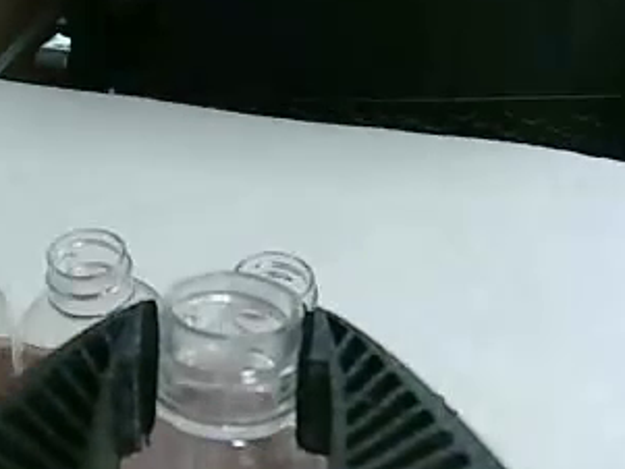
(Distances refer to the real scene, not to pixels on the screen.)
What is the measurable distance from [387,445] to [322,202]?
13.97 inches

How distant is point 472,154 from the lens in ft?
1.656

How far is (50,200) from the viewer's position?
17.83 inches

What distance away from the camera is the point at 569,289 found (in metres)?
0.413

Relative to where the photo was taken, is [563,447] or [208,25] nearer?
[563,447]

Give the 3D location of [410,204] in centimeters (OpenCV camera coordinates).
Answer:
(4.8, -1.5, 46.3)

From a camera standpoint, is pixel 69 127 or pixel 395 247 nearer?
pixel 395 247

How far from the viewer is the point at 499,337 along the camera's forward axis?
1.262ft

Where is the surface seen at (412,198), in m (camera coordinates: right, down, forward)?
(0.049, -0.018, 0.469)

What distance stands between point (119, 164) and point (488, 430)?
0.241 meters

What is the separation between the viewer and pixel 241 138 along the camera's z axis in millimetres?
511

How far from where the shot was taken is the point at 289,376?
135mm

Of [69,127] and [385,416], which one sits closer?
[385,416]

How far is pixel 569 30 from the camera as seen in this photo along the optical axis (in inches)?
21.18

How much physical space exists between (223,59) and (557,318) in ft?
0.960

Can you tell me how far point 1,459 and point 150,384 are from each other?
3.4 cm

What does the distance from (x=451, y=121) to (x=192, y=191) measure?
0.681 ft

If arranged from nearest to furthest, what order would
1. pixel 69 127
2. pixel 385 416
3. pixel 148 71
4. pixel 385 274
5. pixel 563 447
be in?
pixel 385 416, pixel 563 447, pixel 385 274, pixel 69 127, pixel 148 71

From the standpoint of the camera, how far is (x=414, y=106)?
59.4cm

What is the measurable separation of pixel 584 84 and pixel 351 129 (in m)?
0.151

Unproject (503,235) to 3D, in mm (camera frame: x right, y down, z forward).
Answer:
(89, 0, 444)

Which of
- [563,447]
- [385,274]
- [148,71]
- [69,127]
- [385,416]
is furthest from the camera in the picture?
[148,71]

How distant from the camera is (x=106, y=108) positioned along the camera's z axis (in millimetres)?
532
